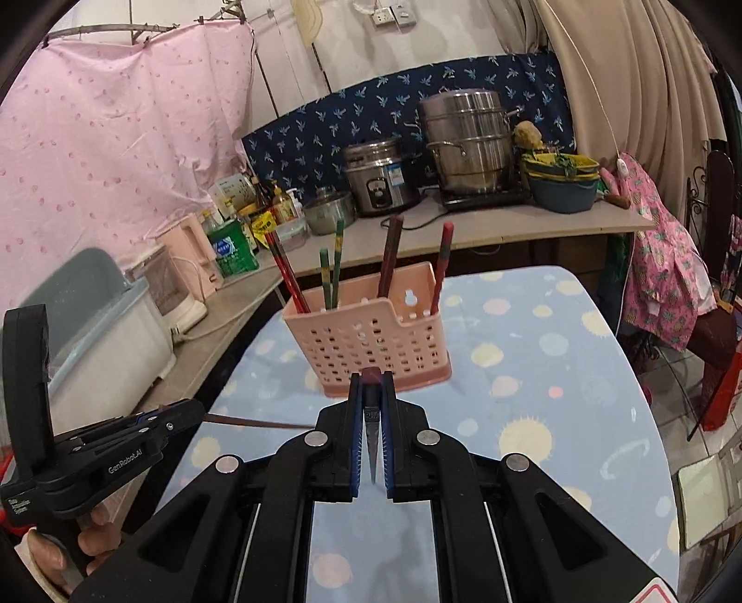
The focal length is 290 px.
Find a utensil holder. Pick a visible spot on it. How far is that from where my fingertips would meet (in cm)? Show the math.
Where the fingertips would meet: at (375, 390), depth ≈ 12.9 cm
Utensil holder: at (393, 333), depth ≈ 32.9 cm
Ahead = object depth - fingertip depth = 32.9 - 12.9 = 20.0 cm
Right of the fingertips ≈ 2.2 cm
Down from the fingertips ≈ -1.1 cm
Distance = √(ahead² + right² + down²) = √(20.0² + 2.2² + (-1.1)²) = 20.2 cm
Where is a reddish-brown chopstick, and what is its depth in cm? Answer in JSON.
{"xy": [274, 243], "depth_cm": 36.4}
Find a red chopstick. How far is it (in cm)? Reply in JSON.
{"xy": [444, 254], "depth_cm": 23.5}
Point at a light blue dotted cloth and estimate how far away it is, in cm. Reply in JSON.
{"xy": [545, 384], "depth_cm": 30.7}
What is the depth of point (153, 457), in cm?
9.9
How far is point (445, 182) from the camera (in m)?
0.81
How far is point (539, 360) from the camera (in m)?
0.34
